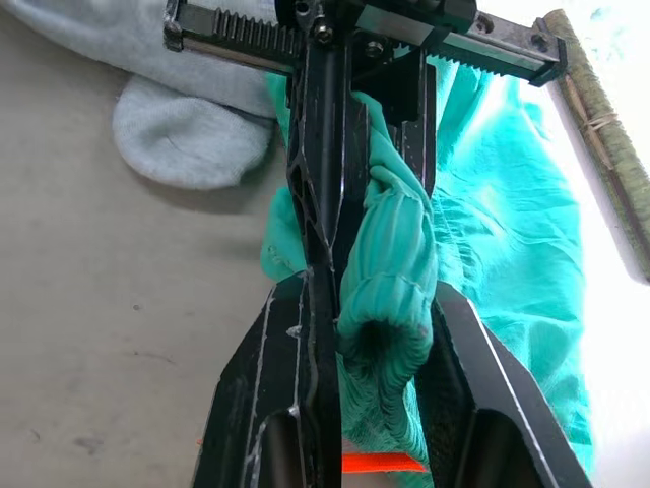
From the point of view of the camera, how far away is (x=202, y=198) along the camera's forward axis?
0.610 feet

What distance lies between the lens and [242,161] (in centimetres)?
18.6

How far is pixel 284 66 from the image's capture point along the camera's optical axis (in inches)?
5.28

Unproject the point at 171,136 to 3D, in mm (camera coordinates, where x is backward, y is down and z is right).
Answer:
(-175, -47, -68)

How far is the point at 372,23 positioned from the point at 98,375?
0.146 meters

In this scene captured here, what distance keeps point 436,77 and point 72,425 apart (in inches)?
6.57

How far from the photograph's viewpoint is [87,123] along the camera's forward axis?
170 millimetres

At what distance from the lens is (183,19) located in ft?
0.389

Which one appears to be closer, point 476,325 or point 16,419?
point 476,325

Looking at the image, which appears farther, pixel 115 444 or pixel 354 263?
pixel 115 444

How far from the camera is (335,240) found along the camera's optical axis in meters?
0.097

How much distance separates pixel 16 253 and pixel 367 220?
0.440 ft

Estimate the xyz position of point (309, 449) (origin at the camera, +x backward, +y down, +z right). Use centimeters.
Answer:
(-6.1, 3.2, -0.2)

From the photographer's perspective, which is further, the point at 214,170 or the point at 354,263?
the point at 214,170

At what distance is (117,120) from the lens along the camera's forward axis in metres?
0.167

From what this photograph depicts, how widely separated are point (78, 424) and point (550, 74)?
201 millimetres

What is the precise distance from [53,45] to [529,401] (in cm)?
22.0

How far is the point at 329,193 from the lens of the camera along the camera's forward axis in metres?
0.100

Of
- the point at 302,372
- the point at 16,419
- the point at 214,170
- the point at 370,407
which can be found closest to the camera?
the point at 302,372

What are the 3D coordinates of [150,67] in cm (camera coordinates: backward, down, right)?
(-18.2, -8.1, -8.0)

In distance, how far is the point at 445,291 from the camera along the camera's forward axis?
0.266 feet

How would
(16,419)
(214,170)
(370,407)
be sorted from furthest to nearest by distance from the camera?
(214,170) → (16,419) → (370,407)
